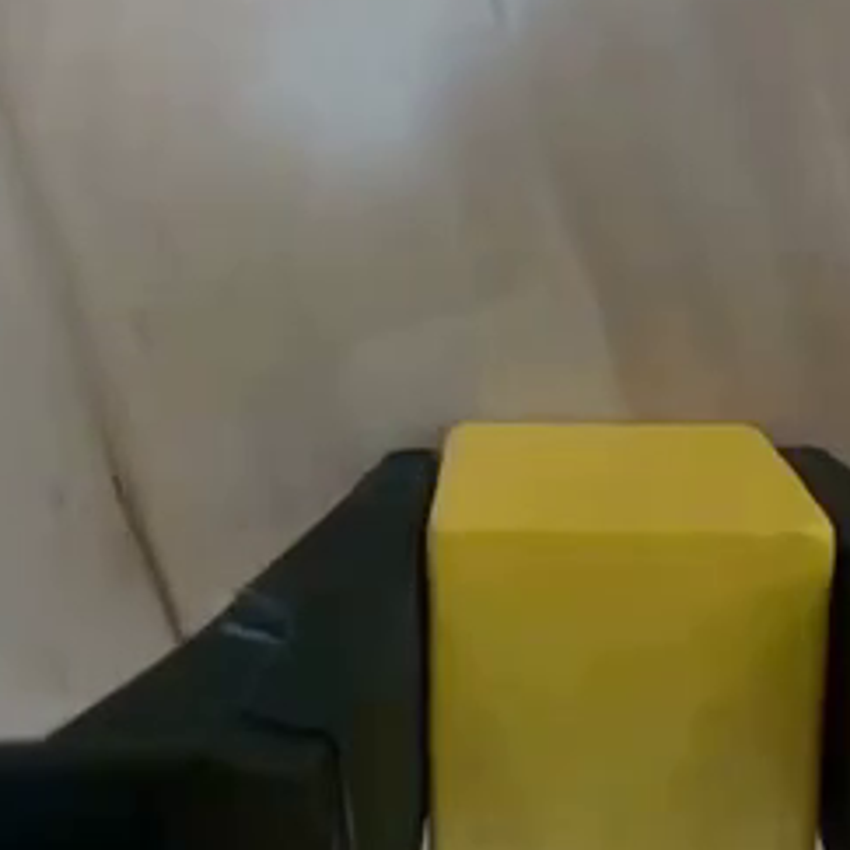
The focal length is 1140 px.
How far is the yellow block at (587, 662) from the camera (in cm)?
8.4
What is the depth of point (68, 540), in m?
0.11
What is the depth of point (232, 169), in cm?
10.7
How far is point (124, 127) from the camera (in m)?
0.11
